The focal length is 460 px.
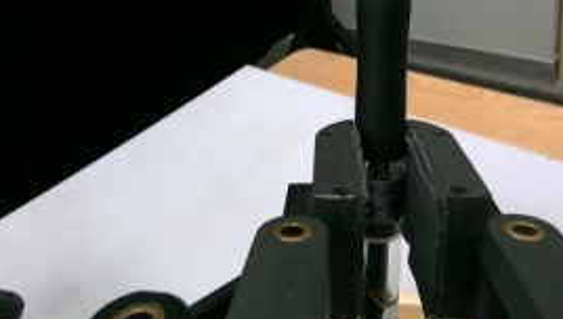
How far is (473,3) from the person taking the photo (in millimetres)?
1427

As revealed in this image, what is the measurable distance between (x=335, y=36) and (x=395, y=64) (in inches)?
51.59

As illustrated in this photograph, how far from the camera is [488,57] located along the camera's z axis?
1.512m

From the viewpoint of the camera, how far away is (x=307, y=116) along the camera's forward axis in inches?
19.13

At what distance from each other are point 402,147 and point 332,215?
2.6 centimetres

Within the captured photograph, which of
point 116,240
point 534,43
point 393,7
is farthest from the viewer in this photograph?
point 534,43

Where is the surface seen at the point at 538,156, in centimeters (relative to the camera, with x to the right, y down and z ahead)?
(20.7, -0.2, 34.5)

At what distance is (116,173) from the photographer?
506 mm

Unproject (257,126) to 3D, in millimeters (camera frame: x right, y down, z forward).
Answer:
(-24, -36, 497)

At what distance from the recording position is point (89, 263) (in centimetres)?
40.8

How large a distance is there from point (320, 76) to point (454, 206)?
52.9 centimetres

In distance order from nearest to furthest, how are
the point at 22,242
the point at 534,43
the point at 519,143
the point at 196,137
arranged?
the point at 519,143
the point at 22,242
the point at 196,137
the point at 534,43

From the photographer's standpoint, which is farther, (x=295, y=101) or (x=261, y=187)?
(x=295, y=101)

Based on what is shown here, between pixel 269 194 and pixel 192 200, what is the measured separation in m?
0.075

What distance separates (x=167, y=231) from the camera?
1.342 feet

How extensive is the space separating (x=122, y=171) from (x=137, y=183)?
0.037 metres

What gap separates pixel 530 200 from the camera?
0.315 meters

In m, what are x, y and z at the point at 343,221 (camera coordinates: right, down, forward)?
(0.010, 0.009, 0.071)

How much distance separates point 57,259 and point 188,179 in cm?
12.6

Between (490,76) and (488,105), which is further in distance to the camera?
(490,76)

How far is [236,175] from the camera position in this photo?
44.2 cm

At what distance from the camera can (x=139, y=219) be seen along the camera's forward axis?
434 millimetres

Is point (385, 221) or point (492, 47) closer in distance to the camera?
point (385, 221)
